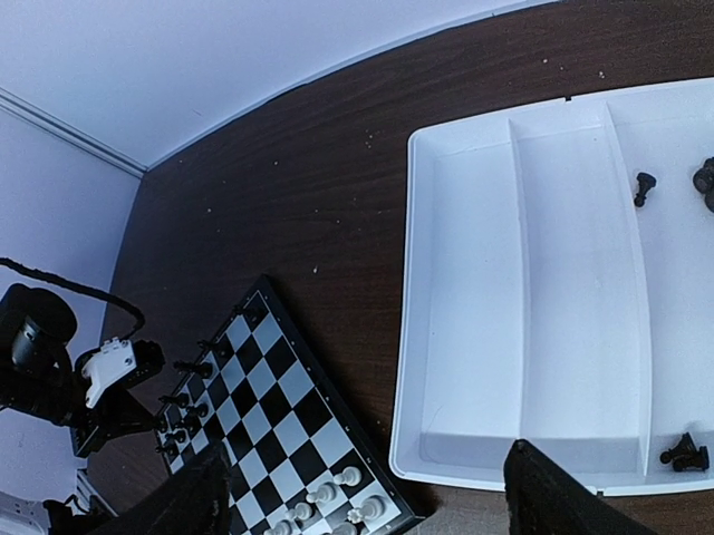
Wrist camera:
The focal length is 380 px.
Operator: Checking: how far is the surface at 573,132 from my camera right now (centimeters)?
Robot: roughly 26.3 cm
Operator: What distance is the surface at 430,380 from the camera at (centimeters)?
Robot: roughly 27.2 cm
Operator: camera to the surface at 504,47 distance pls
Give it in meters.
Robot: roughly 0.333 m
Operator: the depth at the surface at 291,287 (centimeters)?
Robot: roughly 38.3 cm
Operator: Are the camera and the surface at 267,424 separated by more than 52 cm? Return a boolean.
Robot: false
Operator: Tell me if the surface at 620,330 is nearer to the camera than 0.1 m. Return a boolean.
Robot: false
